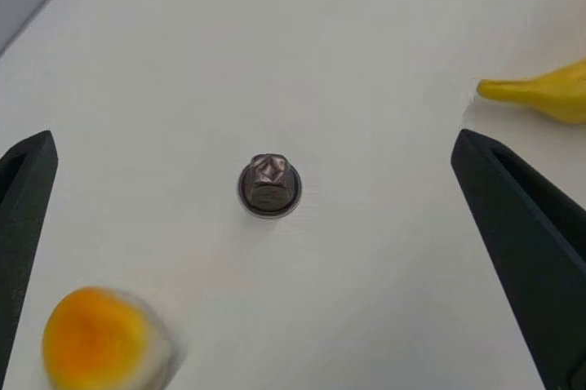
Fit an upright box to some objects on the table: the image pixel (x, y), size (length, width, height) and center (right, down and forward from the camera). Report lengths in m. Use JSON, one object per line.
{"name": "brown metal hex bolt", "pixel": [269, 186], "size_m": [0.033, 0.025, 0.029], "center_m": [-0.014, -0.005, 0.290]}

